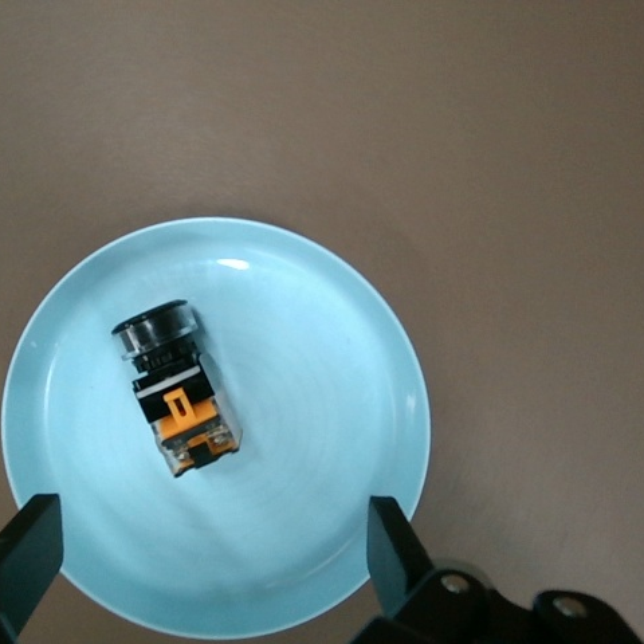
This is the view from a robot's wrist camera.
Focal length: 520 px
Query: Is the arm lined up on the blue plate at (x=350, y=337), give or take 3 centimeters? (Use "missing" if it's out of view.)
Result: no
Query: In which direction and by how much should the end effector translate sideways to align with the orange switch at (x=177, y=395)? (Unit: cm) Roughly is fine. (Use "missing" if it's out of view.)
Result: 2 centimeters left
